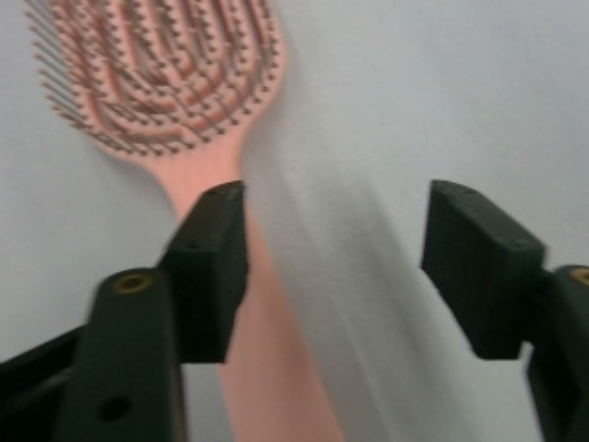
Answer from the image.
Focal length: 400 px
Which object, the pink hairbrush at <186, 120> or the spot at pixel <556, 299>, has more distance to the camera?
The pink hairbrush at <186, 120> is farther.

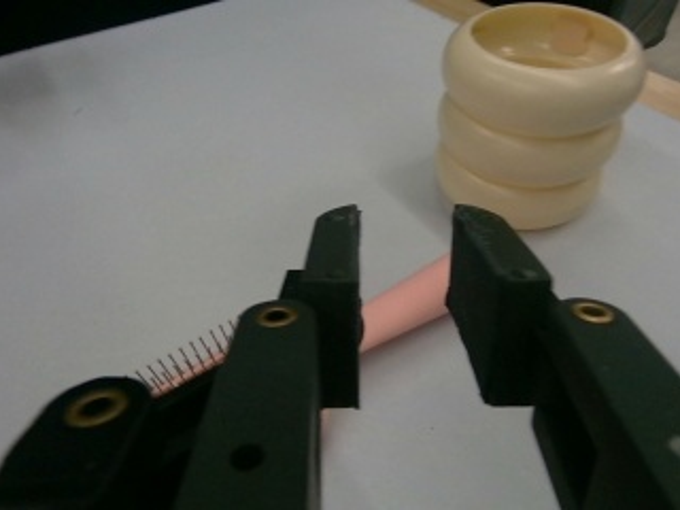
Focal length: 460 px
Which object, the spot at pixel <249, 90> or the cup at <538, 113>, has more distance to the camera?
The spot at pixel <249, 90> is farther.

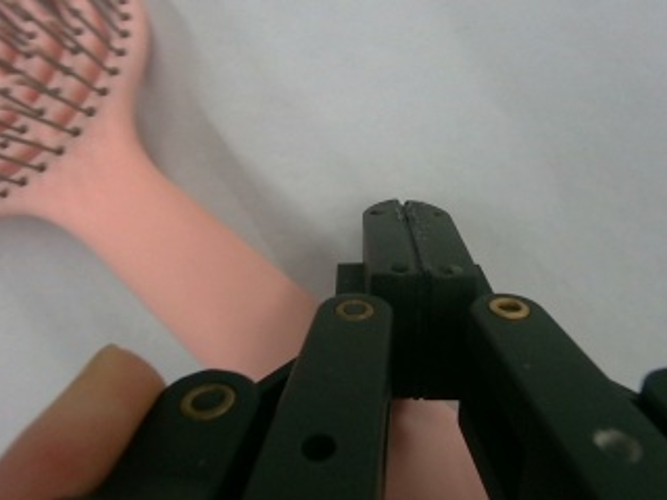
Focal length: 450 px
Which object, the spot at pixel <184, 328> or the spot at pixel <309, 53>, has more distance to the camera?
The spot at pixel <309, 53> is farther.

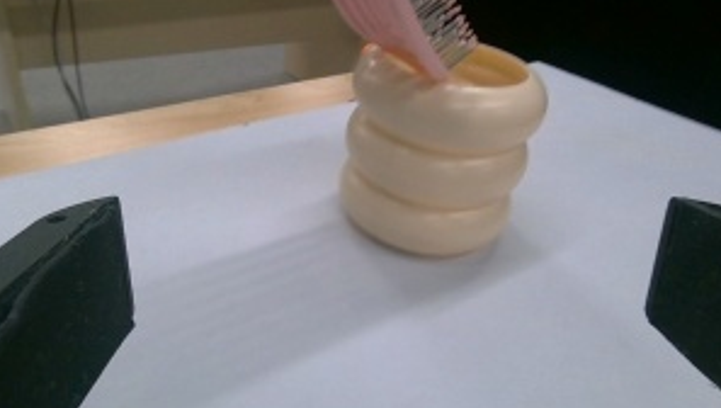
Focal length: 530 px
Which object, the spot at pixel <714, 93> or the cream ringed cup at <440, 154>, has more distance to the camera?
The spot at pixel <714, 93> is farther.

